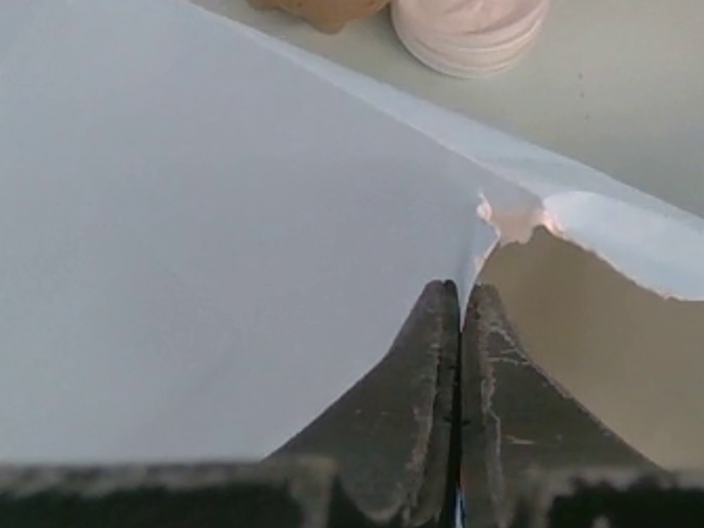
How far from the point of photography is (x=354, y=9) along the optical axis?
490 mm

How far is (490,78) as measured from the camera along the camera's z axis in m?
0.534

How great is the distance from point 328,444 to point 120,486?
0.050m

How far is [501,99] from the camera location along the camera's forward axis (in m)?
0.528

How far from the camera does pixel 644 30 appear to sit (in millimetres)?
563

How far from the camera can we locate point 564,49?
549 millimetres

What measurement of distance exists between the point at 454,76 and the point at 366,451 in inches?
18.43

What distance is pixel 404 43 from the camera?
525 millimetres

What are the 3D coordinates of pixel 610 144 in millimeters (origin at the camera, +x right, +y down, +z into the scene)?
(156, -72, 525)

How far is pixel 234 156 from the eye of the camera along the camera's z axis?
229mm

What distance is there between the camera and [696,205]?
1.683 ft

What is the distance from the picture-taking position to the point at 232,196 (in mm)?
229

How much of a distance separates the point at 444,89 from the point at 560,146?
0.076m

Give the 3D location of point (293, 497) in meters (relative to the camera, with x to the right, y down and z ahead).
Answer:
(-0.002, 0.009, 0.035)

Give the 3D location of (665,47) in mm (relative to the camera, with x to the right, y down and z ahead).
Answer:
(205, -141, 560)
